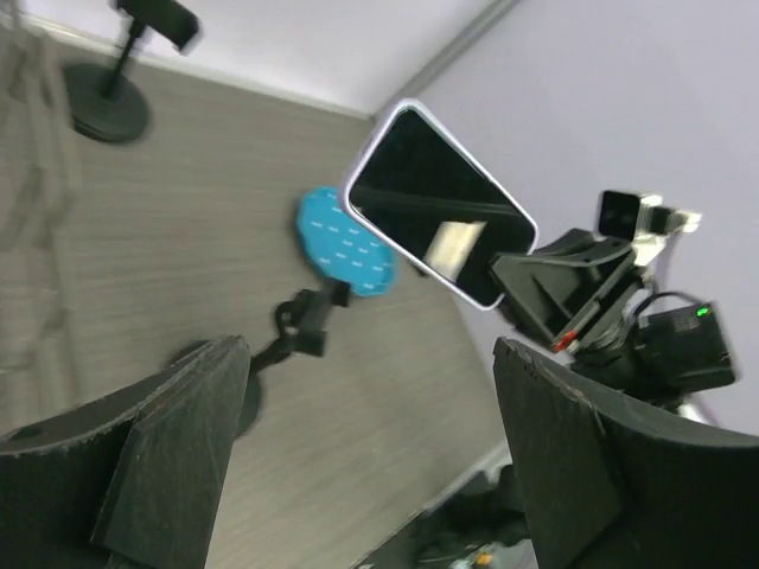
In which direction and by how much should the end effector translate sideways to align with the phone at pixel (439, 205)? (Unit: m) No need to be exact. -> 0.04 to the right
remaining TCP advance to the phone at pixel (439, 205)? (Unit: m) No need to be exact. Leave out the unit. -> 0.14
